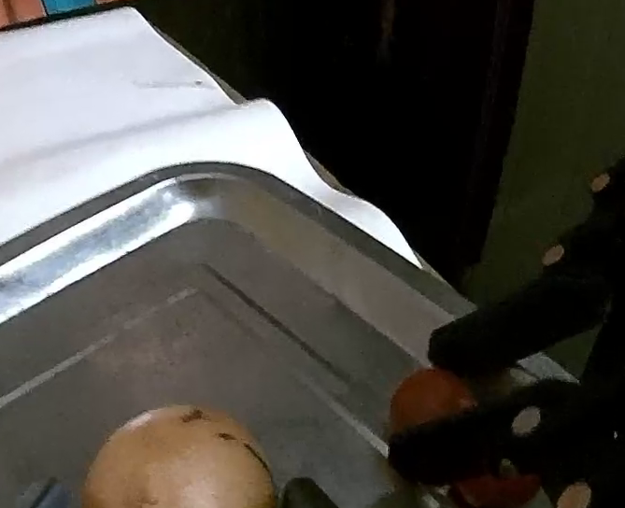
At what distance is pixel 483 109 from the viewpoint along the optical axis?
870mm

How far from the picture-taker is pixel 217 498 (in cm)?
14.0

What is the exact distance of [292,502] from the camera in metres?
0.132

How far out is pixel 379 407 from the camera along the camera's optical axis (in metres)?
0.201

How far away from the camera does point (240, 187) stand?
10.38 inches

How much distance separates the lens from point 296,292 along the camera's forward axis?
0.236 metres

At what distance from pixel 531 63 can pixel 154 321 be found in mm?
683

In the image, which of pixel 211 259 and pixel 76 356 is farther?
pixel 211 259

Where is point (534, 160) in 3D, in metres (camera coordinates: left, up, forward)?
(-0.278, 0.118, 0.824)

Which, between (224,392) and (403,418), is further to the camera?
(224,392)

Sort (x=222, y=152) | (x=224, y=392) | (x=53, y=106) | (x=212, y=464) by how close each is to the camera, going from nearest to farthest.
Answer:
(x=212, y=464) < (x=224, y=392) < (x=222, y=152) < (x=53, y=106)

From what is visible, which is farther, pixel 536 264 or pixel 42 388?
pixel 536 264

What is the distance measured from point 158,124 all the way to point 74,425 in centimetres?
18.2

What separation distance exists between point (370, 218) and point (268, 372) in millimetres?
95

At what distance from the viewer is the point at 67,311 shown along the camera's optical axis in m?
0.225

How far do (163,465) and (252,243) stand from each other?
0.123 m

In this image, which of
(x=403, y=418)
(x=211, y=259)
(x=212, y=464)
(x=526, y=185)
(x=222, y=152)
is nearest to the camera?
(x=212, y=464)

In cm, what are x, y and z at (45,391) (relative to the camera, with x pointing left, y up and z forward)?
(8.2, -4.2, 19.9)

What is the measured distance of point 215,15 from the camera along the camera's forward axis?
0.860 m

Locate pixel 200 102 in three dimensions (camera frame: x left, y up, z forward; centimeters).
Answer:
(5.8, 8.3, 36.6)

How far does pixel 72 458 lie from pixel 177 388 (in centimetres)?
3.9

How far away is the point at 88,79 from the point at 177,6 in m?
0.484

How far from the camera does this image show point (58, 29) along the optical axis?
1.489 feet
